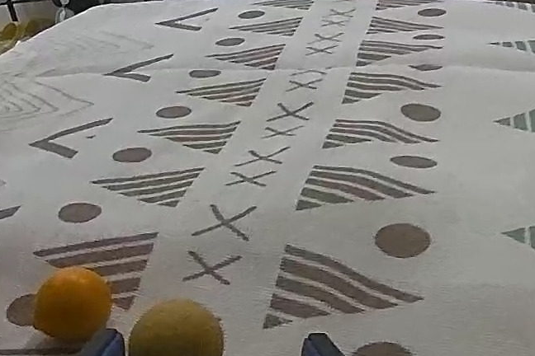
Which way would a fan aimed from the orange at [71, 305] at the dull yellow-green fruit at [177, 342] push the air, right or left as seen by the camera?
right
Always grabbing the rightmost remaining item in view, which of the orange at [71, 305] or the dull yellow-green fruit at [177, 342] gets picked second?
the orange
